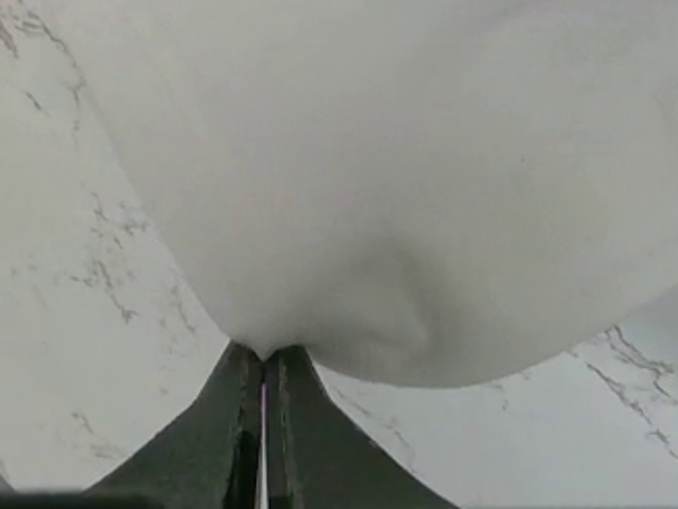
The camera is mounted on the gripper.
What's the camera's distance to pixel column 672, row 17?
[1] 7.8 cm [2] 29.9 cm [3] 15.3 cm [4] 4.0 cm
3
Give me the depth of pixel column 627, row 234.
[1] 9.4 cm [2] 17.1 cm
2
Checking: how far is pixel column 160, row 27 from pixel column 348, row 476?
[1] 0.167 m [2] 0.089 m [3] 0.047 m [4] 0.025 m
1
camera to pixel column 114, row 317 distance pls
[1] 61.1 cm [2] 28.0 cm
2
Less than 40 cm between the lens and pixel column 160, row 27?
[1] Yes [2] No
1
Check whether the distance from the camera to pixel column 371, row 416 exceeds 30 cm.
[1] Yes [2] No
2
